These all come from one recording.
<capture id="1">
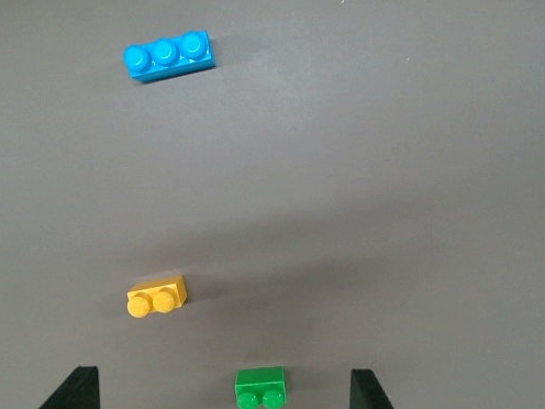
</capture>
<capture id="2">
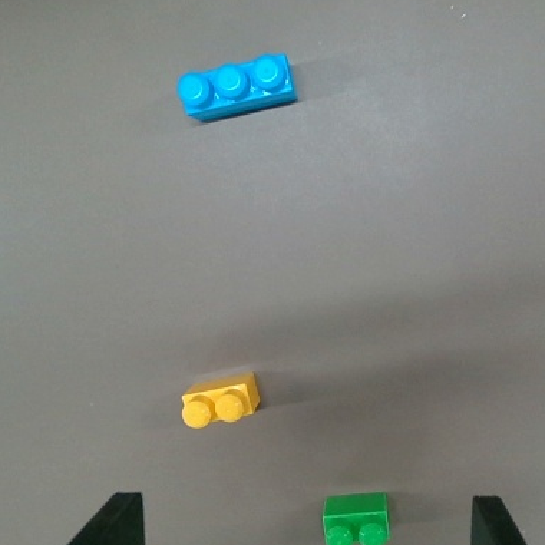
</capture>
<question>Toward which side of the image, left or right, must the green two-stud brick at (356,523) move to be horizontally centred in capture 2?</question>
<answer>Left.</answer>
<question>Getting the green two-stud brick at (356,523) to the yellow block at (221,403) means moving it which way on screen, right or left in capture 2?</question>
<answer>Left.</answer>
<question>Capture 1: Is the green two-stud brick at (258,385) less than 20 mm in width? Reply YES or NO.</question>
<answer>NO.</answer>
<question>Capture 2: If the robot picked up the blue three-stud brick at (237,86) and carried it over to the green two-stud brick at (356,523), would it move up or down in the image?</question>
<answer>Down.</answer>
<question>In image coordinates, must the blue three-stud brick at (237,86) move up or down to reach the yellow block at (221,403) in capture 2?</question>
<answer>Down.</answer>
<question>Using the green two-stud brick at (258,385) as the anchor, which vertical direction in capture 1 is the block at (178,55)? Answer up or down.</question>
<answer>Up.</answer>
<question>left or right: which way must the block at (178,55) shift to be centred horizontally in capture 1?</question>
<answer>Right.</answer>
